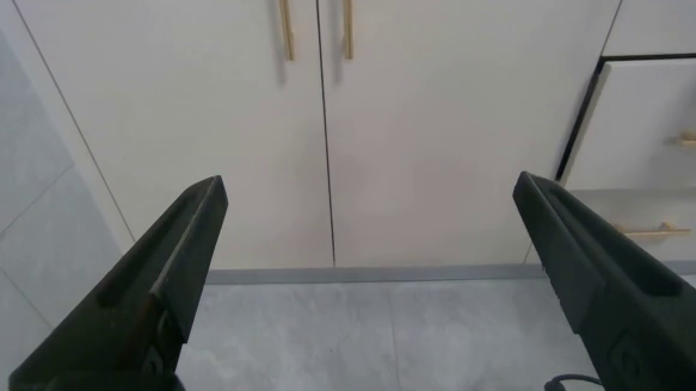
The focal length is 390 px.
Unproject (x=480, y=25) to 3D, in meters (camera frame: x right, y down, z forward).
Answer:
(0.184, -0.237, 0.536)

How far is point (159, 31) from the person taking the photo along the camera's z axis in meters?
0.53

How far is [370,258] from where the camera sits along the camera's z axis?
839 mm

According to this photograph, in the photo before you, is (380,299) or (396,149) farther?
(380,299)

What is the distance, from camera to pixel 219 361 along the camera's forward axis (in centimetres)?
80.1

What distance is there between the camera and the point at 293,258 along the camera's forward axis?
828 millimetres

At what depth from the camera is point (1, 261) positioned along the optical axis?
498 millimetres

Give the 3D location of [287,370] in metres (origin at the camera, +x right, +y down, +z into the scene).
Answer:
(-0.127, 0.363, 0.786)

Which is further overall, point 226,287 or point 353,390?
point 226,287

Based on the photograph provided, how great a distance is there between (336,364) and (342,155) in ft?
1.45

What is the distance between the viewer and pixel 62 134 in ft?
2.02

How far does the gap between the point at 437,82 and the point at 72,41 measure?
52.6 centimetres

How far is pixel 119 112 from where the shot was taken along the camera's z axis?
0.60 m

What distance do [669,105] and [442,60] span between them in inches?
15.70

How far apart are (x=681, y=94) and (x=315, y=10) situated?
59.7 cm

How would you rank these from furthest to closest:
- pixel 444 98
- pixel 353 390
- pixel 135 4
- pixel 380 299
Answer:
1. pixel 380 299
2. pixel 353 390
3. pixel 444 98
4. pixel 135 4

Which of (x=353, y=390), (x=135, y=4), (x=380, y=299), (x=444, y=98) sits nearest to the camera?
(x=135, y=4)

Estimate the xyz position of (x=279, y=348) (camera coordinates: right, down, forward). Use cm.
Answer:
(-14.8, 33.2, 82.2)

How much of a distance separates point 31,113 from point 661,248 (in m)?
1.25

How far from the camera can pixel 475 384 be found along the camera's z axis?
0.75 meters

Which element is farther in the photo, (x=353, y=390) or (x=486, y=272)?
(x=486, y=272)

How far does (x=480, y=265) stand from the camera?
2.853 ft

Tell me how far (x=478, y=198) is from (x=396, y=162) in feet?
0.60
